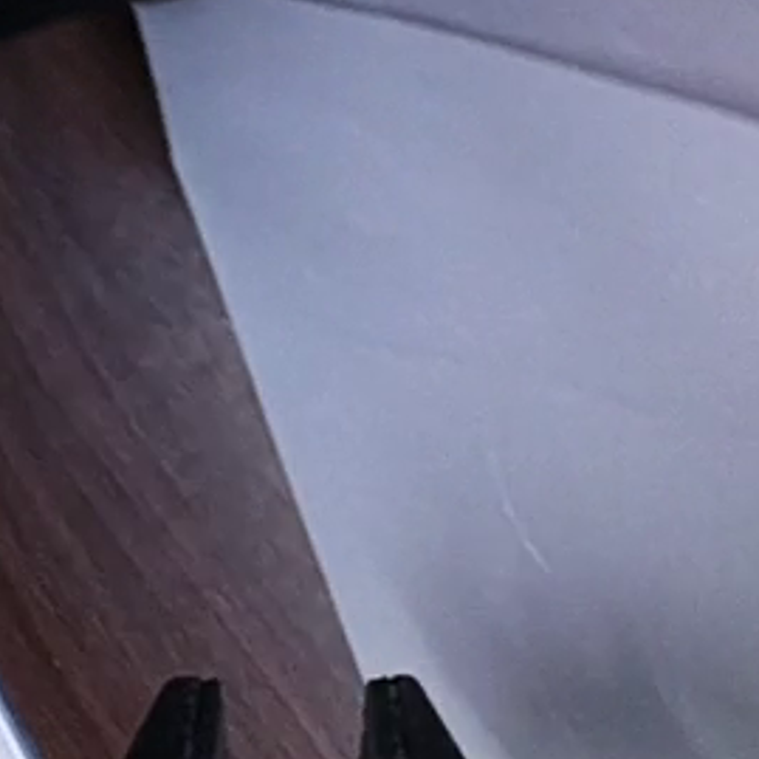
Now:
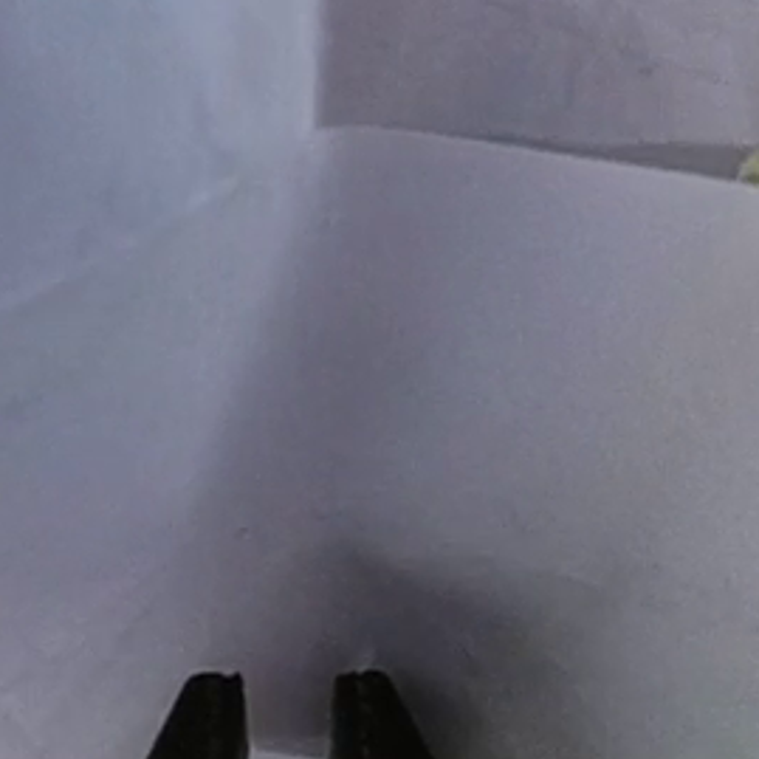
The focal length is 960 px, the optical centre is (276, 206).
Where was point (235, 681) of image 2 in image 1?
on the gripper
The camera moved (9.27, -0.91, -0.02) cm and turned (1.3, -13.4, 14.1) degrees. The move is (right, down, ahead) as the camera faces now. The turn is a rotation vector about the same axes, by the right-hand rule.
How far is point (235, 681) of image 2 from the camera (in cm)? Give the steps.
Same point in image 1: it moves with the camera, so can't triangulate
Estimated depth ≈ 8.9 cm
